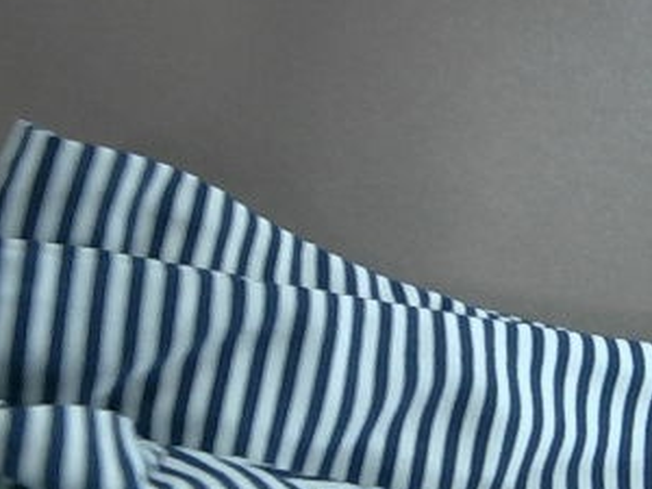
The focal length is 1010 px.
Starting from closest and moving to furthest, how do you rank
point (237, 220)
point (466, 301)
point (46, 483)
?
point (46, 483) → point (237, 220) → point (466, 301)

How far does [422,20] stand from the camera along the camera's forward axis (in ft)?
0.781

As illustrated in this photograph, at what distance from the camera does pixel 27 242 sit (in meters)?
0.193

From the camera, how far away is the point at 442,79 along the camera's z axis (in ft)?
0.778

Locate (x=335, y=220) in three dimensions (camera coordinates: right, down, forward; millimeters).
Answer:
(2, -5, 226)

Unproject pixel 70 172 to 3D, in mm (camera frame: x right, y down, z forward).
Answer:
(-51, -14, 204)

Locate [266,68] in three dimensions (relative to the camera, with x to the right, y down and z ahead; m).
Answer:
(-0.013, -0.040, 0.227)

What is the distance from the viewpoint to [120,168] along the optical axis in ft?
0.672

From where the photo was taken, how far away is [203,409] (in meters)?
0.200

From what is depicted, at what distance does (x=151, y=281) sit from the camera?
198mm

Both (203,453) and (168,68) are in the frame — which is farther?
(168,68)

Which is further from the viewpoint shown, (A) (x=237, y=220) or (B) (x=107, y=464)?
(A) (x=237, y=220)

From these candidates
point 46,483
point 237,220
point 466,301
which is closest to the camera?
point 46,483

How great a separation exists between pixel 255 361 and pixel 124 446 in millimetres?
30

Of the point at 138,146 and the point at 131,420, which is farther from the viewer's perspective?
the point at 138,146

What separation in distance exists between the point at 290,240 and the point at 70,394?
0.174 ft

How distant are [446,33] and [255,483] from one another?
113mm

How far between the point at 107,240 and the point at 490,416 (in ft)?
0.284

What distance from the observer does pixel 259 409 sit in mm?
202

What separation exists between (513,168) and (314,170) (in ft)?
0.160

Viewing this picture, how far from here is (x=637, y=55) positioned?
252mm

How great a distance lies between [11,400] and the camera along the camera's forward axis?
191 mm

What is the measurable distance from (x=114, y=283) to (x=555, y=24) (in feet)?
0.413
